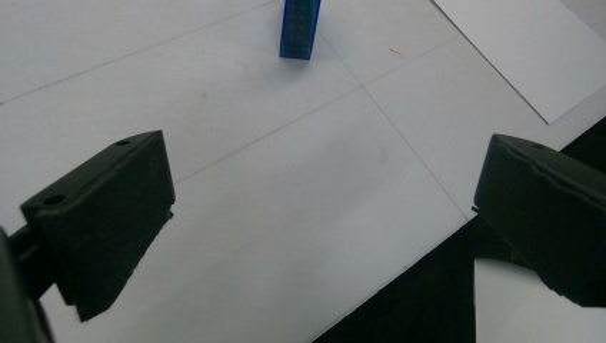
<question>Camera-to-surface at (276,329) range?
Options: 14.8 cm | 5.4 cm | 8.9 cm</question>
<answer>14.8 cm</answer>
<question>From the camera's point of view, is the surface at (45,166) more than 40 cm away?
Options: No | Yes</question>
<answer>No</answer>
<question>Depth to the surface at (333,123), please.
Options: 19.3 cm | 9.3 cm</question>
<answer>19.3 cm</answer>
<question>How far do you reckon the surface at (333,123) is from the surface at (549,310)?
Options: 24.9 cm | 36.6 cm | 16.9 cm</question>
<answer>16.9 cm</answer>
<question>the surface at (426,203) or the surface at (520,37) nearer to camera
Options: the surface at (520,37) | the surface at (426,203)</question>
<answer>the surface at (426,203)</answer>
